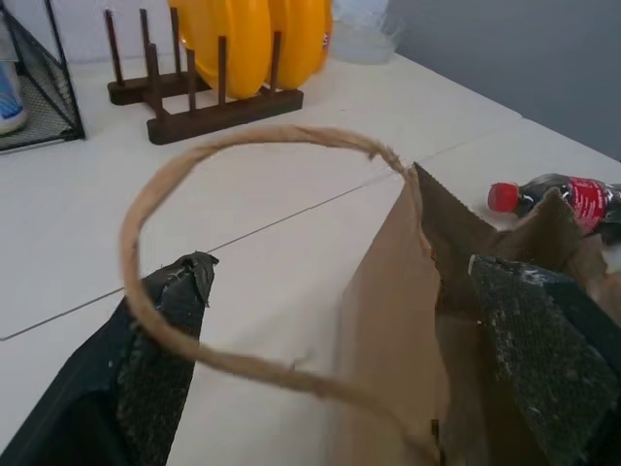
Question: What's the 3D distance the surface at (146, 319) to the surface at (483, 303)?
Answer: Around 0.081 metres

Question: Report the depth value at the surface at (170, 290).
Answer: Around 0.076 metres

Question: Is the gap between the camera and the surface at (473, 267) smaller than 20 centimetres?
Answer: Yep

